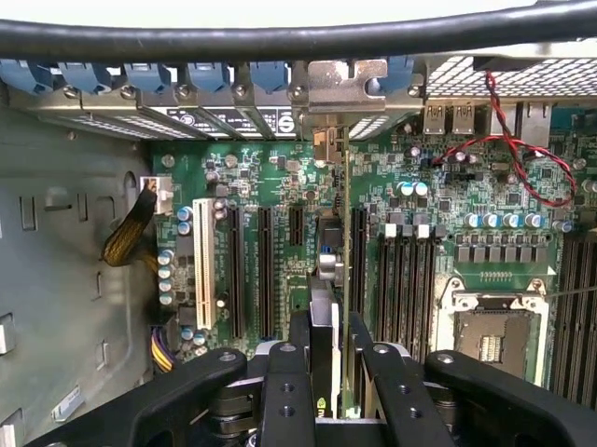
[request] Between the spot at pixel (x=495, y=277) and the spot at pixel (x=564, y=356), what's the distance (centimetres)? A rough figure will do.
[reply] 8cm
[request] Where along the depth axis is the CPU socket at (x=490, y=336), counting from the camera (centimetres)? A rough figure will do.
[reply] 25cm
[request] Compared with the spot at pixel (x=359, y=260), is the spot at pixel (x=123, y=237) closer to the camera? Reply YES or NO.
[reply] YES
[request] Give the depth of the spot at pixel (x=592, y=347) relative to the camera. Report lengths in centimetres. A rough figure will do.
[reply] 25cm
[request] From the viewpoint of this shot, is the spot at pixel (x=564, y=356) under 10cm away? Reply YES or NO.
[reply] NO
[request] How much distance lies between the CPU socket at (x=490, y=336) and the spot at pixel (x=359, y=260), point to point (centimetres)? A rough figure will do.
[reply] 11cm
